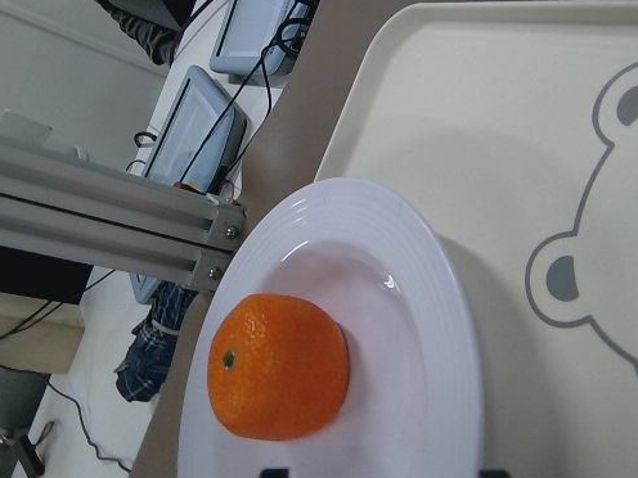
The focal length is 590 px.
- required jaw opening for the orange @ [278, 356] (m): 0.060
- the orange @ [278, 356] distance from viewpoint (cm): 23.8
